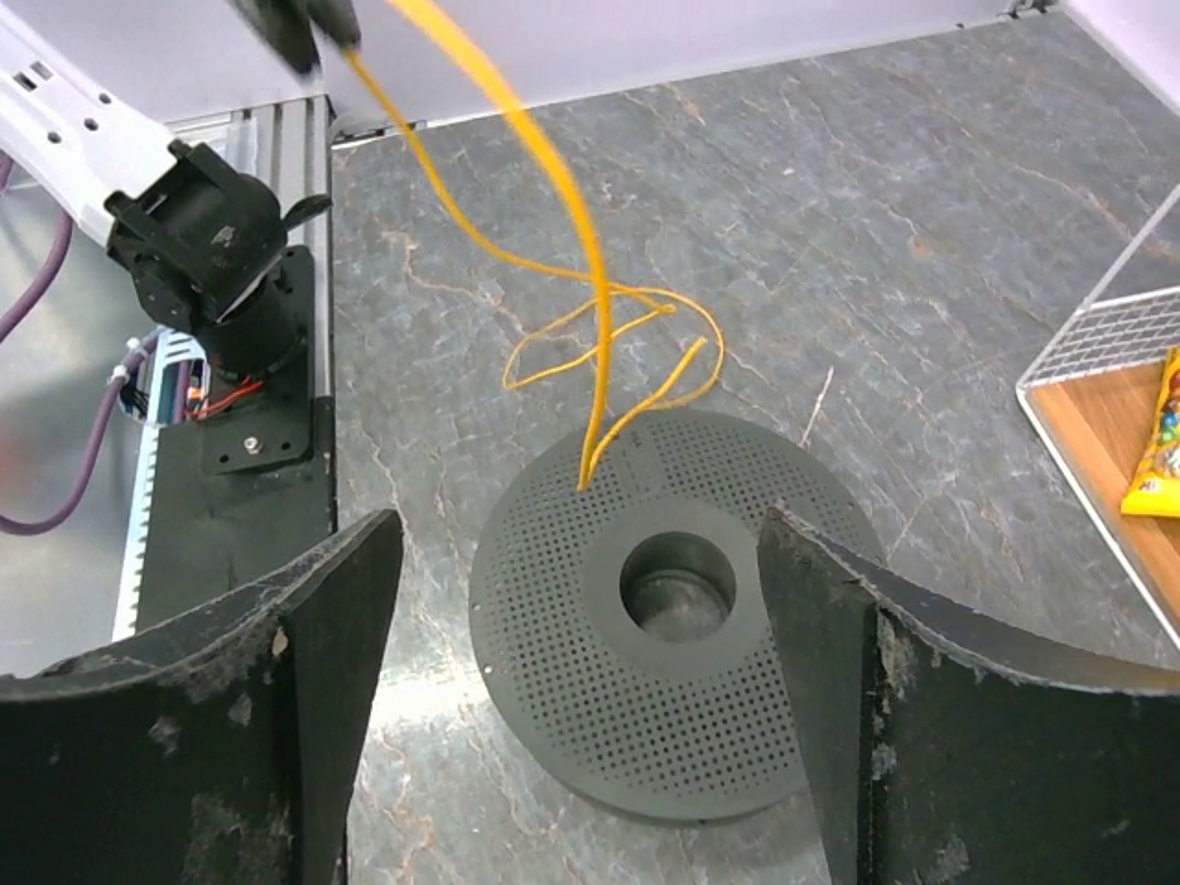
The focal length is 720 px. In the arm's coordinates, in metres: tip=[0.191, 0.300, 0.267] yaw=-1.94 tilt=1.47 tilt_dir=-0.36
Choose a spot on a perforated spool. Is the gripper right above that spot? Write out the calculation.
Perforated spool: at (660, 729)
Going straight down, the gripper lands at: (600, 730)
Gap right in the picture ≈ 0.027 m
Gap up in the picture ≈ 0.001 m
Picture right, in the arm's axes = (cos(yaw), sin(yaw)) = (cos(-1.94), sin(-1.94)) = (-0.361, -0.933)
Picture up, in the arm's axes = (-sin(yaw), cos(yaw)) = (0.933, -0.361)
Move = gap right * picture right + gap up * picture up = 0.027 * (-0.361, -0.933) + 0.001 * (0.933, -0.361) = (-0.009, -0.026) m
New position = tip + move = (0.191, 0.300) + (-0.009, -0.026) = (0.182, 0.274) m
Length of the move = sqrt((-0.009)^2 + (-0.026)^2) = 0.028 m
Lined up (within 0.02 m)? 0.028 >= 0.02, so no
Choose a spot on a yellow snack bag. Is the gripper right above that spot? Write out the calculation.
Yellow snack bag: at (1153, 496)
Going straight down, the gripper lands at: (600, 730)
Gap right in the picture ≈ 0.303 m
Gap up in the picture ≈ 0.118 m
Picture right, in the arm's axes = (cos(yaw), sin(yaw)) = (cos(-1.94), sin(-1.94)) = (-0.361, -0.933)
Picture up, in the arm's axes = (-sin(yaw), cos(yaw)) = (0.933, -0.361)
Move = gap right * picture right + gap up * picture up = 0.303 * (-0.361, -0.933) + 0.118 * (0.933, -0.361) = (0.001, -0.325) m
New position = tip + move = (0.191, 0.300) + (0.001, -0.325) = (0.192, -0.025) m
Length of the move = sqrt(0.001^2 + (-0.325)^2) = 0.325 m
Lined up (within 0.02 m)? 0.325 >= 0.02, so no
